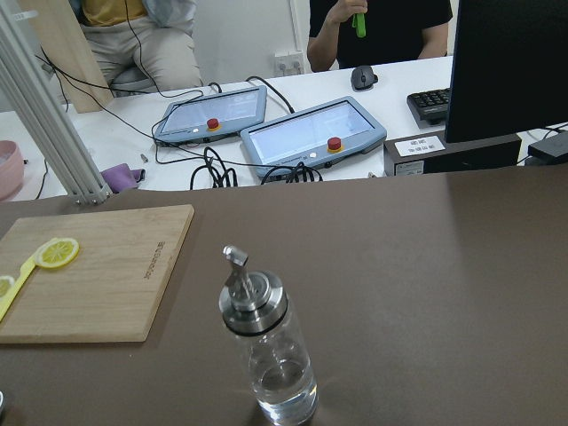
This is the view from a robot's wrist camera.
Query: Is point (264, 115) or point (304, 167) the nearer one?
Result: Pretty sure it's point (304, 167).
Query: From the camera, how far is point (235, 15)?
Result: Roughly 2.361 m from the viewpoint.
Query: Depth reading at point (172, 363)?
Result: 0.471 m or so.
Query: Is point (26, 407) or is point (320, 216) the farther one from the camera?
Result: Point (320, 216), it's more distant.
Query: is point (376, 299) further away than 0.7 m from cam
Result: No.
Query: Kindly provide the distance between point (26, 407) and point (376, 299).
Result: Roughly 0.419 m in a straight line.
